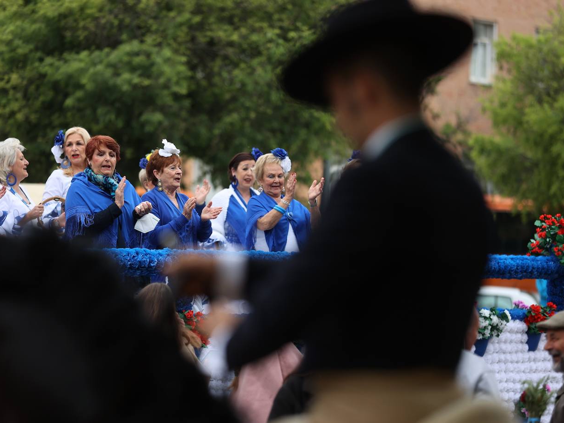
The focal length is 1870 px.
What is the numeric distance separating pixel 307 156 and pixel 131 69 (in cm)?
597

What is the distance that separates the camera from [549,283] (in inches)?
694

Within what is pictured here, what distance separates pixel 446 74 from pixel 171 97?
34.0 meters

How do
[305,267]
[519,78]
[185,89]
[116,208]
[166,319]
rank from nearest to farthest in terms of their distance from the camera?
[305,267] < [166,319] < [116,208] < [185,89] < [519,78]

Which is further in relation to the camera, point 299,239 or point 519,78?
point 519,78

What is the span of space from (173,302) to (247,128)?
30951mm

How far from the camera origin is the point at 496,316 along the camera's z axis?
16.3m

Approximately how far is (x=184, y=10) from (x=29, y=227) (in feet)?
125

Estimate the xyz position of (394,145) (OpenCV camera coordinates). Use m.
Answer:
(0.24, -0.14, 4.06)

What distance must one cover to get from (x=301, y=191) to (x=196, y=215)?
35.6m

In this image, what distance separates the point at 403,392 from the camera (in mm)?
3771

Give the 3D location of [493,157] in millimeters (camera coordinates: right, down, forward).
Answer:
(5722, -1456, 50721)

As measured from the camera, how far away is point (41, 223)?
166 inches

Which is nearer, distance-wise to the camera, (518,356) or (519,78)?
(518,356)

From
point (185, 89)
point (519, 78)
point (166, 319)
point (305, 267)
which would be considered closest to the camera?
point (305, 267)

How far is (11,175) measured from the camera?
16.1 m

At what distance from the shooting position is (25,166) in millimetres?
16191

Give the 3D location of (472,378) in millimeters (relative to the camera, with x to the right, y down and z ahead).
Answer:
(803, 705, 7915)

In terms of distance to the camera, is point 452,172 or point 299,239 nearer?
point 452,172

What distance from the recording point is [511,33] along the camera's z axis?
50.9m

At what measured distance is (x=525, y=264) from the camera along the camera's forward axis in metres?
17.1

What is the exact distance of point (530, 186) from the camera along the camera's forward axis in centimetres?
5013

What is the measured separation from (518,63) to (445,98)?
12.6 metres
